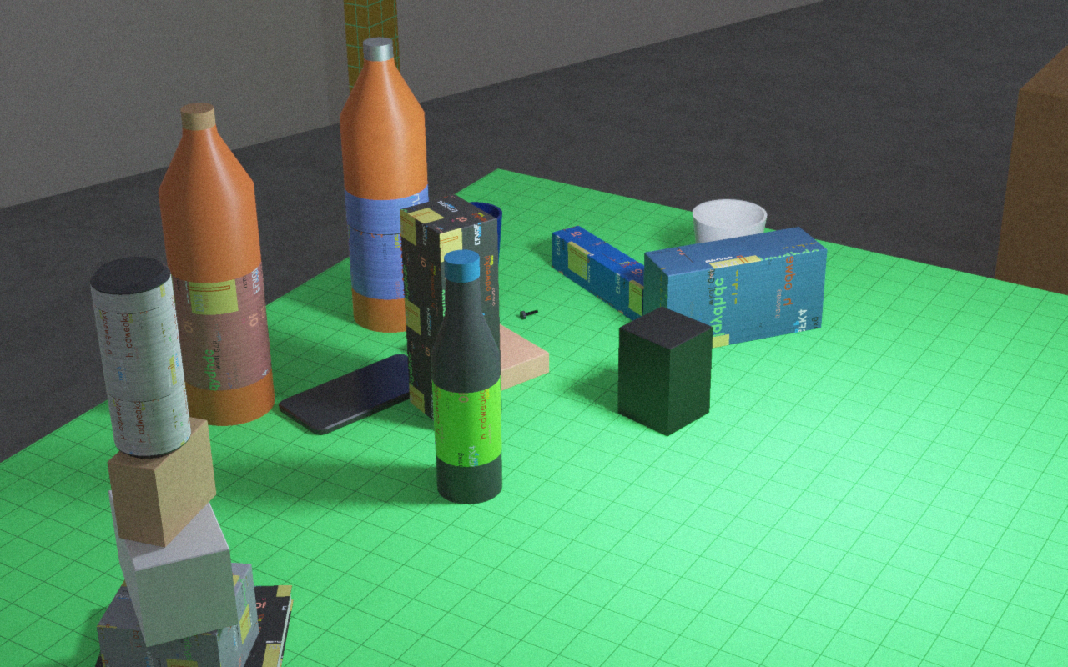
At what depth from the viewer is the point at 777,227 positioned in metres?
3.939

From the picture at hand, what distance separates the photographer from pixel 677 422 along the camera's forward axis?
1.574 metres

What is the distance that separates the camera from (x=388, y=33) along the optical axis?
160.79 inches

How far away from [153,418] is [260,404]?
487 mm

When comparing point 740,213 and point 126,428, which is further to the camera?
point 740,213

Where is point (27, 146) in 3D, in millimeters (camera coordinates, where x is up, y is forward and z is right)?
(467, 4084, -1261)

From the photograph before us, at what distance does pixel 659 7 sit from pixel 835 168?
45.92 inches

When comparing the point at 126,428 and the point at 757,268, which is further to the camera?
the point at 757,268

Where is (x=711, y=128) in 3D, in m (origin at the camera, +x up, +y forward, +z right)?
(0.567, 4.540, 0.491)

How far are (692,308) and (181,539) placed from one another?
696mm

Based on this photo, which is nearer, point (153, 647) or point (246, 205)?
point (153, 647)

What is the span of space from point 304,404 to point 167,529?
46.9 cm

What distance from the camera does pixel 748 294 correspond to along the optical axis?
5.628ft

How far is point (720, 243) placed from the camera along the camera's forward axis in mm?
1739

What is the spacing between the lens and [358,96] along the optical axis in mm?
1672

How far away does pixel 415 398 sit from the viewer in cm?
162.2

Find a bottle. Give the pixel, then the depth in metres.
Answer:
[380,183], 1.691 metres

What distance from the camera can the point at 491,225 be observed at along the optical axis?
1516 mm
